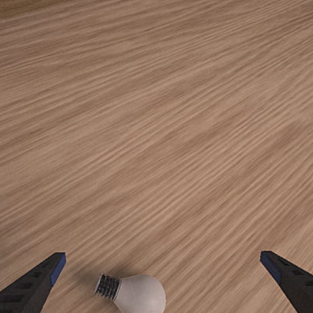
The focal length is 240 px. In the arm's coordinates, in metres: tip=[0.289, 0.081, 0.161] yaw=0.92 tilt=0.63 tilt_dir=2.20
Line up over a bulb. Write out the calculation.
Bulb: at (134, 296)
Spot straight below the gripper: (136, 258)
Error right in the picture: about -0.007 m
Error up in the picture: about -0.027 m
Picture right, in the arm's axes = (cos(yaw), sin(yaw)) = (cos(0.92), sin(0.92)) = (0.606, 0.796)
Picture up, in the arm's axes = (-sin(yaw), cos(yaw)) = (-0.796, 0.606)
Move = error right * picture right + error up * picture up = -0.007 * (0.606, 0.796) + (-0.027) * (-0.796, 0.606) = (0.017, -0.022) m
Target = tip + move = (0.289, 0.081) + (0.017, -0.022) = (0.306, 0.059) m
Distance to move = sqrt(0.017^2 + (-0.022)^2) = 0.028 m
Lined up to begin with (within 0.02 m)? 0.028 >= 0.02, so no
